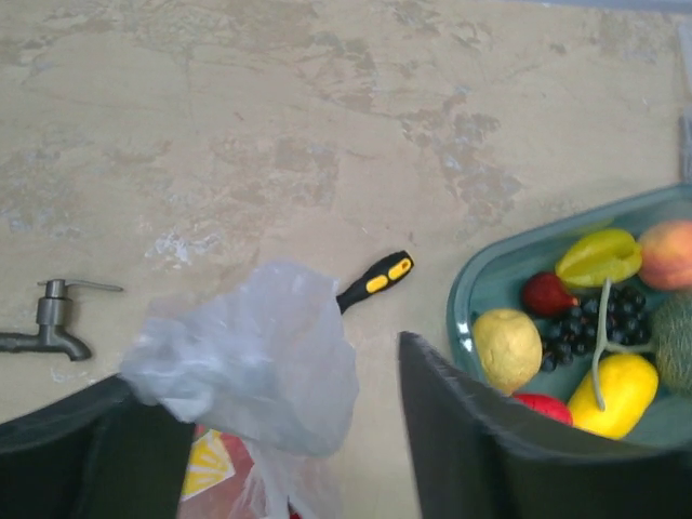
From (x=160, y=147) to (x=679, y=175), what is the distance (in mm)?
645

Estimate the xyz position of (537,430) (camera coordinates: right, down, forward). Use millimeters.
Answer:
(31, 28, 77)

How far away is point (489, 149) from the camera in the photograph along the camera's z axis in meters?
0.57

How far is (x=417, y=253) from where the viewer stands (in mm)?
526

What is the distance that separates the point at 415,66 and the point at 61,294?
47.6cm

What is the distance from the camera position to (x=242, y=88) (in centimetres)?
53.5

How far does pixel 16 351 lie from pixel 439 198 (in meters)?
0.47

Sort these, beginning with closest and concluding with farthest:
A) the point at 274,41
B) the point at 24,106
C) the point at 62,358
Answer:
the point at 62,358 < the point at 24,106 < the point at 274,41

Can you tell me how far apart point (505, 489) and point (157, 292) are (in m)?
0.45

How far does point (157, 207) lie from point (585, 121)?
0.54m

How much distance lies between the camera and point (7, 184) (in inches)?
18.25

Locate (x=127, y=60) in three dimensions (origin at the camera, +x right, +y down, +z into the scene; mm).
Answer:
(-250, -227, 518)

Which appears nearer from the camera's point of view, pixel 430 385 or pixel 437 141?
pixel 430 385

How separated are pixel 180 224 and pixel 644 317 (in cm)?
51.4

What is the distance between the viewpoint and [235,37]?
0.55 m

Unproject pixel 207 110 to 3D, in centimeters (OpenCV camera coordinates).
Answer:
(-15.8, -16.9, 52.1)

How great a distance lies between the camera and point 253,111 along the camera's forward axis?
531 mm

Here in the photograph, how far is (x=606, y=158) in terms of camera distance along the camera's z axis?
601 millimetres

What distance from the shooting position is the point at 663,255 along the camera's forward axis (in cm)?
50.9

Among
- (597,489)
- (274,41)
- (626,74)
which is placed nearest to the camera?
(597,489)

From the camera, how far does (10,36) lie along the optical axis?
501mm

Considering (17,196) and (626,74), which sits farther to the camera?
(626,74)
